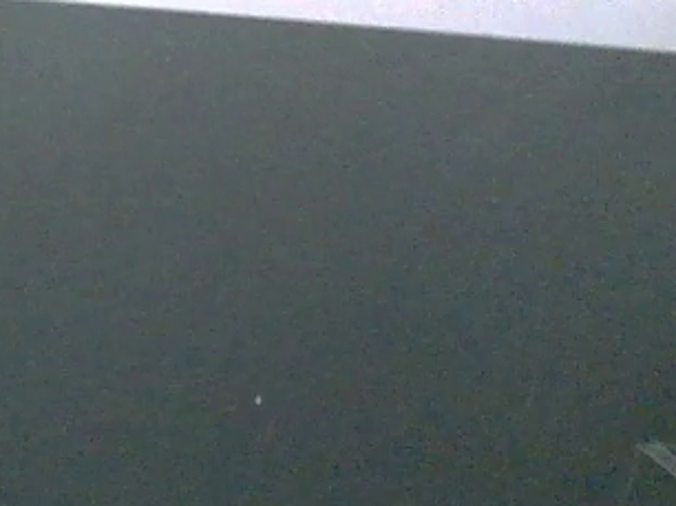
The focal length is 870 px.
Prompt: Judge whether pixel [597, 425] lies more than 10cm away from the camera. Reply YES or NO.
Response: YES

Prompt: Pixel [12, 1] is how far from the camera? Use centimetres. Just the number.
Response: 46.1

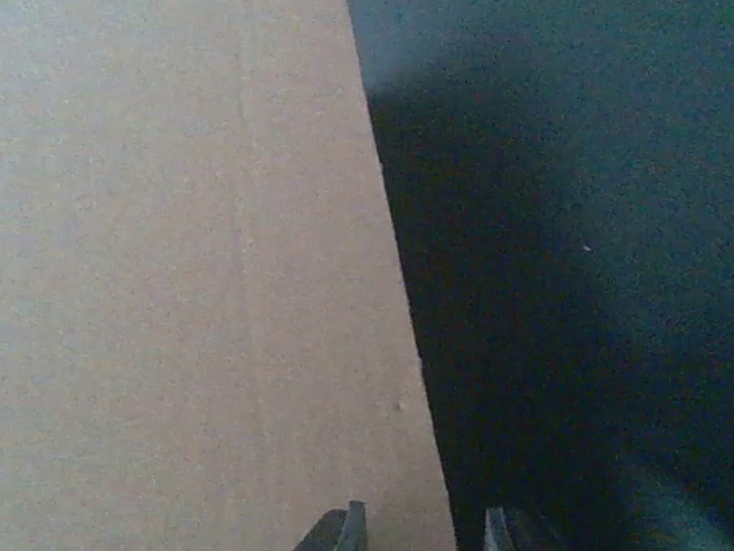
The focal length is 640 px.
Prompt: Judge whether pixel [620, 375] lies more than 6cm away from the camera. Reply YES or NO.
Response: YES

Prompt: Pixel [497, 340] is how far from the camera? Use centimetres. Just the number.
Response: 13.5

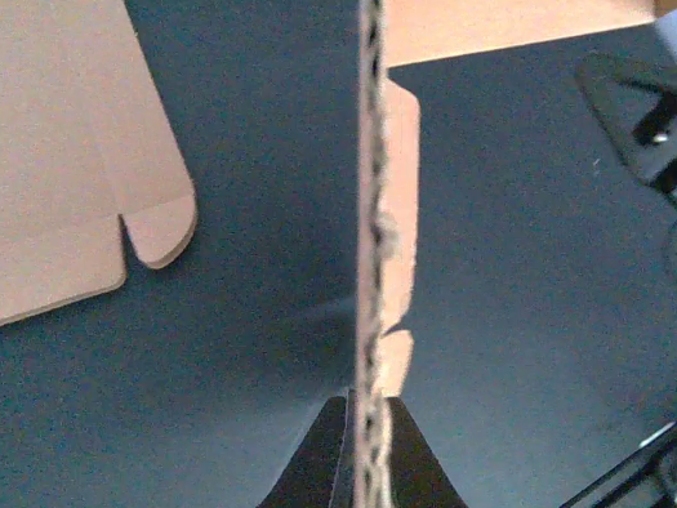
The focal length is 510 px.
Prompt: Judge whether pixel [633, 17] lies more than 12cm away from the camera. Reply YES or NO.
Response: YES

Prompt: Pixel [166, 273] is how far from the camera? Use centimetres. Just the number.
Response: 40.8

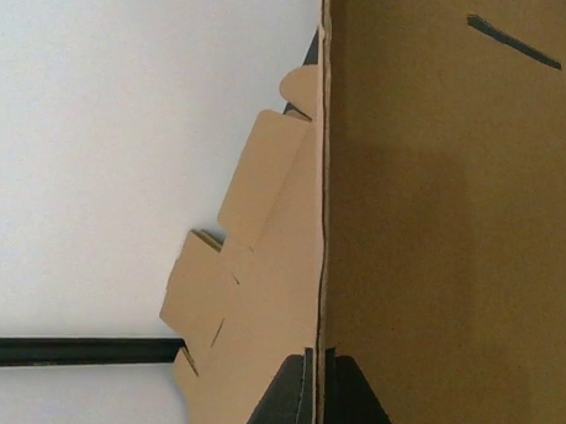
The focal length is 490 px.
Prompt: Judge whether pixel [413, 249] lies more than 10cm away from the camera. Reply YES or NO.
Response: YES

Prompt: Pixel [307, 263] is how far from the camera? Use centimetres. Just the number.
Response: 48.6

